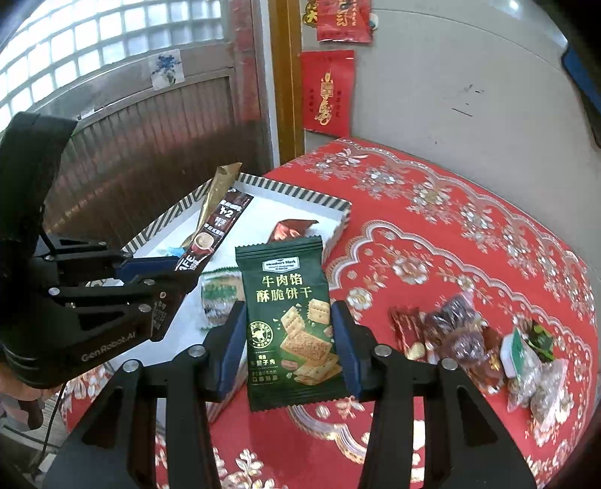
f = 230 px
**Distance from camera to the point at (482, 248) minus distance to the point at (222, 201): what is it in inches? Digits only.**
2.5

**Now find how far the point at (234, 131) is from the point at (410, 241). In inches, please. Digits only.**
20.4

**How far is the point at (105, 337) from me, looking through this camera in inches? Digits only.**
2.7

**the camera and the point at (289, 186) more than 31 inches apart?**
No

